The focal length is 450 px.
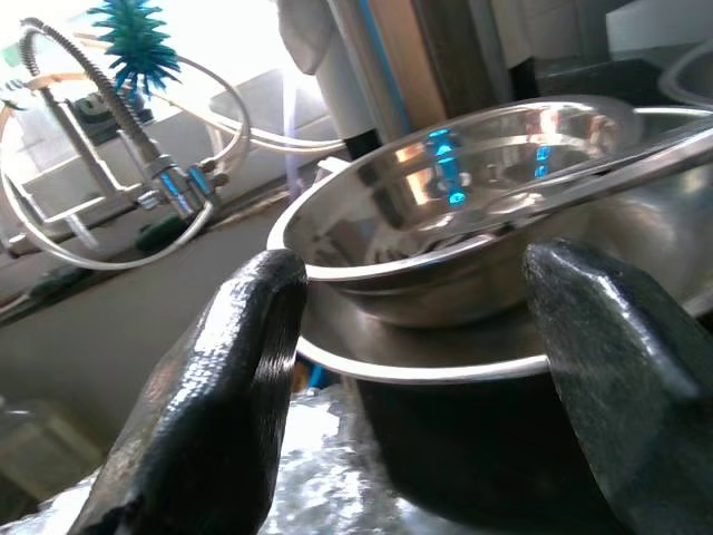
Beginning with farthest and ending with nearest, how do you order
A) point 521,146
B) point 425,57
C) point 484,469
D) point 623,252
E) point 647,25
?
point 647,25
point 425,57
point 521,146
point 623,252
point 484,469

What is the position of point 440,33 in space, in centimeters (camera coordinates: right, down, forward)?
(5.8, -16.1, 31.4)

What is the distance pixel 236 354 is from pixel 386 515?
0.079m

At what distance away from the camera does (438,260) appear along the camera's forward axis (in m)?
0.132

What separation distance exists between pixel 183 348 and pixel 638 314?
66mm

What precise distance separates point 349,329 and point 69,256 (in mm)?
463

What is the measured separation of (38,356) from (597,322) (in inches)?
26.04

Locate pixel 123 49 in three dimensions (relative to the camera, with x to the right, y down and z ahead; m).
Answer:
(-0.188, -0.170, 0.353)

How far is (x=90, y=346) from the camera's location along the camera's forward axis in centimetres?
55.9

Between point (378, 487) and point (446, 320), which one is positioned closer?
point (378, 487)

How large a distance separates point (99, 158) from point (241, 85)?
0.182 meters

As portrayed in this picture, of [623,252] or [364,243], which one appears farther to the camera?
[364,243]

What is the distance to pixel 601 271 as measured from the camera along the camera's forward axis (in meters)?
0.074

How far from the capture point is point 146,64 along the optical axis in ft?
1.172

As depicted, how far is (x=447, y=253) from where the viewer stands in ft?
0.431

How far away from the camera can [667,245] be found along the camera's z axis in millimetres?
145

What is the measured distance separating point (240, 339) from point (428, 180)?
0.179 meters

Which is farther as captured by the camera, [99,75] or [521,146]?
[99,75]

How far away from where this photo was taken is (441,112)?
333 mm

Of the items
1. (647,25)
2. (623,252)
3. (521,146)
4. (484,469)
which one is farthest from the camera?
(647,25)

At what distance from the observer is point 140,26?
0.353m

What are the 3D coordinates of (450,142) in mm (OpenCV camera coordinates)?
(47, -60, 224)

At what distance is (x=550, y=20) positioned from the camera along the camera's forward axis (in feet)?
1.889
